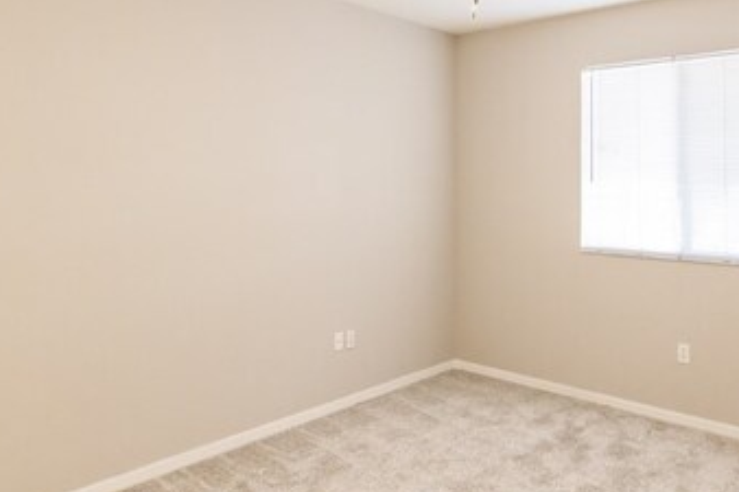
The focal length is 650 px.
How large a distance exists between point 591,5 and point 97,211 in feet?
9.92

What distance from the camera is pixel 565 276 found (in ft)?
14.1

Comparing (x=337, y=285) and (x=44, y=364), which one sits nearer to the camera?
(x=44, y=364)

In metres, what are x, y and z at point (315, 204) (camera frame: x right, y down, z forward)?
(-0.31, -0.26, 3.96)

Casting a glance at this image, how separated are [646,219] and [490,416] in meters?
1.53

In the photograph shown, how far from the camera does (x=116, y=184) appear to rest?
3.13 metres

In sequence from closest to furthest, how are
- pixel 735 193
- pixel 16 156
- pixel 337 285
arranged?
pixel 16 156 < pixel 735 193 < pixel 337 285

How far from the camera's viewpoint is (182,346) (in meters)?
3.44

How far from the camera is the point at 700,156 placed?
3.60 meters

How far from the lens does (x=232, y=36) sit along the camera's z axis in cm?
346

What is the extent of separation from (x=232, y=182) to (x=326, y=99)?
2.69 ft

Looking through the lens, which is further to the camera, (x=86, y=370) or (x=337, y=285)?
(x=337, y=285)

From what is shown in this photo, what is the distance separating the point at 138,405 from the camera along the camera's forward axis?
3.30 m

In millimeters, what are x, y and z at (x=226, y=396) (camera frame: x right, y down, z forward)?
(-737, 779, 3630)

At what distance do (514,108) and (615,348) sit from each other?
174 cm

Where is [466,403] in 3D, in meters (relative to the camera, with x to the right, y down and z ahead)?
(0.64, 0.99, 4.24)

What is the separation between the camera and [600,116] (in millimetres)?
4077

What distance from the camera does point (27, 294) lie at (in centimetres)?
290

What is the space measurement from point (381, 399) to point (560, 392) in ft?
3.89

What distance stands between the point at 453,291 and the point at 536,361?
83 cm

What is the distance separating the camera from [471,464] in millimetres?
3350

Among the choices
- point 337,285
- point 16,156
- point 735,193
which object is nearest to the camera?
point 16,156

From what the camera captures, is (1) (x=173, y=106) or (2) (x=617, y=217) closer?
(1) (x=173, y=106)
